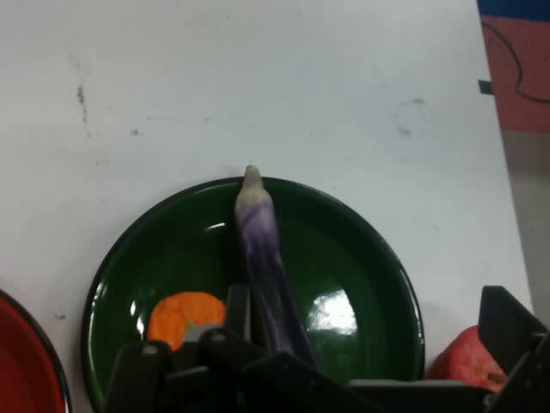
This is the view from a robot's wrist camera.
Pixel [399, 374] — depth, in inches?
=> 13.7in
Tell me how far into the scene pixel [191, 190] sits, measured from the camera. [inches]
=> 15.1in
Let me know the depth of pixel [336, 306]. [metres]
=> 0.380m
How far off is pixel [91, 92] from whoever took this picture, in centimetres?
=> 45.7cm
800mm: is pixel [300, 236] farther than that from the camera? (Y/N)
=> N
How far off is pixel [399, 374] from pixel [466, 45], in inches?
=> 13.8in
